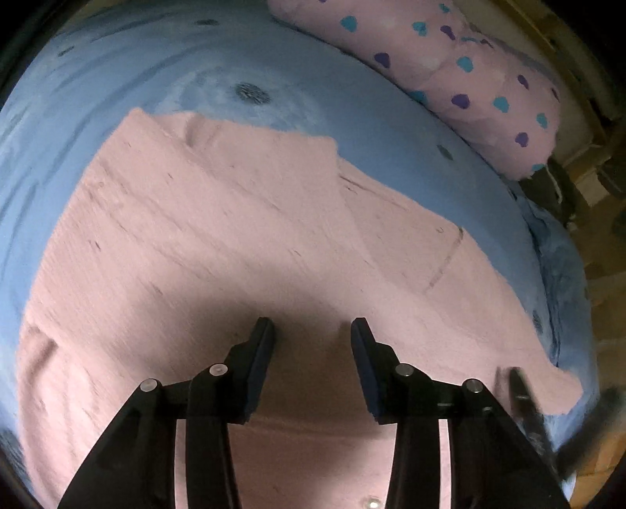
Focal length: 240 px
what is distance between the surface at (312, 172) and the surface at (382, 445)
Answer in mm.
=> 226
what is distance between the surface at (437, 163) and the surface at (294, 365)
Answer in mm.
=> 382
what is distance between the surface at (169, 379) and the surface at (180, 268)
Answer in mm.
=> 66
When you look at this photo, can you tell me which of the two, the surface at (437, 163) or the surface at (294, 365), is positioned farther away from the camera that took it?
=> surface at (437, 163)
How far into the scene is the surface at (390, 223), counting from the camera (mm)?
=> 213
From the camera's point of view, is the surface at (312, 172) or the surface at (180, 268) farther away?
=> surface at (312, 172)
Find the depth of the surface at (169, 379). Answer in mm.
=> 104
